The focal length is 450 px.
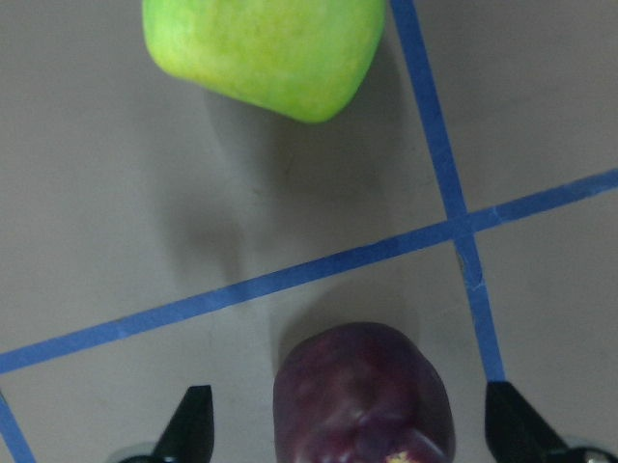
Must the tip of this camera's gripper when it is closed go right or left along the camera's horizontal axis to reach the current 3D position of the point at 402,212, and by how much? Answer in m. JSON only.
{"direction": "right", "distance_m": 0.031}

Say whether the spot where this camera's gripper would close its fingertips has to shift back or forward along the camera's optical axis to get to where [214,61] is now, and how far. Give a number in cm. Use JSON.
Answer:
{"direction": "back", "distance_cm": 2.5}

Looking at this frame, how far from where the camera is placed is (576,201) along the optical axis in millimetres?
217

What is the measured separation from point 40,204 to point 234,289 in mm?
95

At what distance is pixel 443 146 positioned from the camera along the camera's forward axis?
0.208 meters

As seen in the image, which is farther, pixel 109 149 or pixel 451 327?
pixel 451 327

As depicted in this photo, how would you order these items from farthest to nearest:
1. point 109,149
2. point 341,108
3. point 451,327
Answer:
point 451,327, point 109,149, point 341,108

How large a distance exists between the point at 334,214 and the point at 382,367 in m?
0.075

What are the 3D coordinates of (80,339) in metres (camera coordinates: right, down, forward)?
(-0.111, 0.051, 0.214)

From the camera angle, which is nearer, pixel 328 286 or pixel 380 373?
pixel 380 373

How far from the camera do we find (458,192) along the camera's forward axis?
21.3cm

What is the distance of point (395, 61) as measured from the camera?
199 millimetres

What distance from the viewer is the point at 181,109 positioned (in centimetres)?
19.7

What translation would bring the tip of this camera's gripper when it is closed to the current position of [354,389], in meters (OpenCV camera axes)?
(0.003, -0.001, 0.002)

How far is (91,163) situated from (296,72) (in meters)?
0.115

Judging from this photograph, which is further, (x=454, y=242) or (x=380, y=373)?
(x=454, y=242)

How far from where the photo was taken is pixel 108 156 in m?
0.199

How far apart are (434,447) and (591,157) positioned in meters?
0.154

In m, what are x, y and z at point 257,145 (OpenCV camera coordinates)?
(-0.024, -0.040, 0.202)

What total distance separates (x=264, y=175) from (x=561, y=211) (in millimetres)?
145

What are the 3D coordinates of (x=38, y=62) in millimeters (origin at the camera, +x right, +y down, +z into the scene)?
(-116, -73, 190)

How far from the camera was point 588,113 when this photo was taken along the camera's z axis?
209 mm

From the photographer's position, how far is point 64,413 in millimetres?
223

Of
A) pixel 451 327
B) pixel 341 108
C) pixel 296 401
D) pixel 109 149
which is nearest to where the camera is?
pixel 341 108

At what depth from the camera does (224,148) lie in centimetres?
20.2

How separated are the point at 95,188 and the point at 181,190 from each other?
3.8 centimetres

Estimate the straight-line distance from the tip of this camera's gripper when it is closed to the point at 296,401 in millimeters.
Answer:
25
